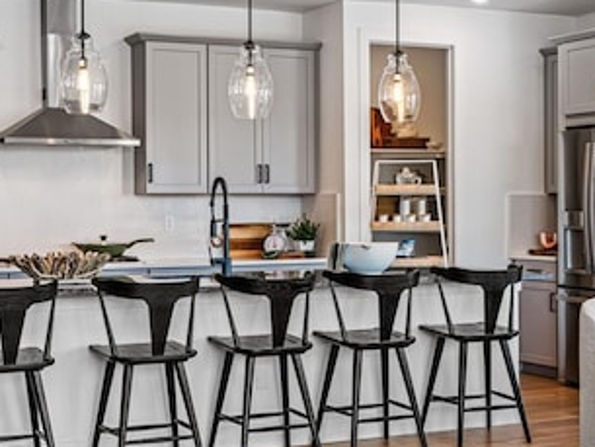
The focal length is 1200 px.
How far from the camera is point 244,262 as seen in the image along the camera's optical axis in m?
8.07

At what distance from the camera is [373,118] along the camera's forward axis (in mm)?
8924

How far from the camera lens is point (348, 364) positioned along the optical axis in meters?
6.24

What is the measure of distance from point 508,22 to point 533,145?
3.10 ft

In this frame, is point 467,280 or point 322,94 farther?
point 322,94

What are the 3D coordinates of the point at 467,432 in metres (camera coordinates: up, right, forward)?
(-1.11, 0.90, 6.33)

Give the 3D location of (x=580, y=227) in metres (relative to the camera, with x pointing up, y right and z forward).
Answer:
(-0.03, 1.88, 7.88)

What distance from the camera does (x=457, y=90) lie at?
872cm

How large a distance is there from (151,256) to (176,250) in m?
0.19

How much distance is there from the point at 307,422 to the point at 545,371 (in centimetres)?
274

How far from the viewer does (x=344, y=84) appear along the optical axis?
8.34 meters

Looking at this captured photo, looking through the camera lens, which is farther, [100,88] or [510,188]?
[510,188]

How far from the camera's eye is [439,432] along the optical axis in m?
6.37

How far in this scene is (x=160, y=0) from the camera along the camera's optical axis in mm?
8461

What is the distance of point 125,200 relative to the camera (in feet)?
27.7

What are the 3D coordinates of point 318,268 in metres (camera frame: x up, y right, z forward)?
(-0.31, 0.15, 8.18)

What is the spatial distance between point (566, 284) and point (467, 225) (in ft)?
3.29

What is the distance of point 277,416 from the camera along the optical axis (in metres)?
6.07

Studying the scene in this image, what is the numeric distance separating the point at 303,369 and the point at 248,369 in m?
0.51

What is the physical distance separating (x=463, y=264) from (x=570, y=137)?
1.28m

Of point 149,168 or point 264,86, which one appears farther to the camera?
point 149,168
